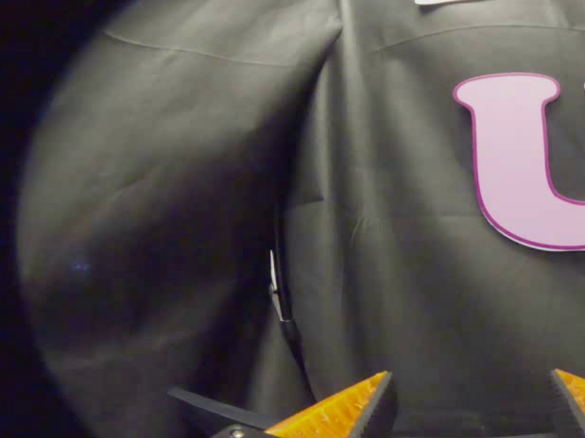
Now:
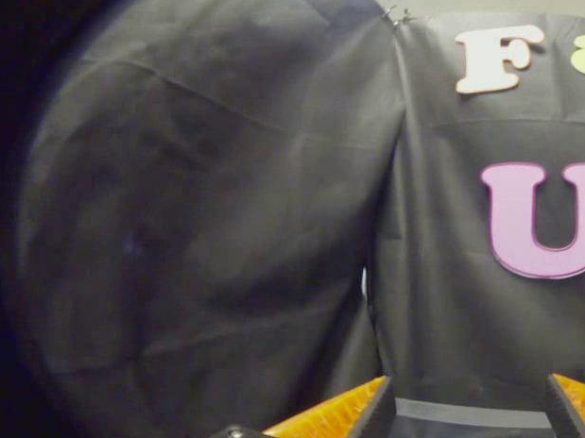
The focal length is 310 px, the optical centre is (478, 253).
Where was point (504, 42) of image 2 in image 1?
out of view
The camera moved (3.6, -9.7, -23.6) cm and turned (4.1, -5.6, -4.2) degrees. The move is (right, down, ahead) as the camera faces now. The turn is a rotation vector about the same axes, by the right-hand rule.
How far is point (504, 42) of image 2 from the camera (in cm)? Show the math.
Same point in image 1: out of view, so can't triangulate
Estimated depth ≈ 66.2 cm
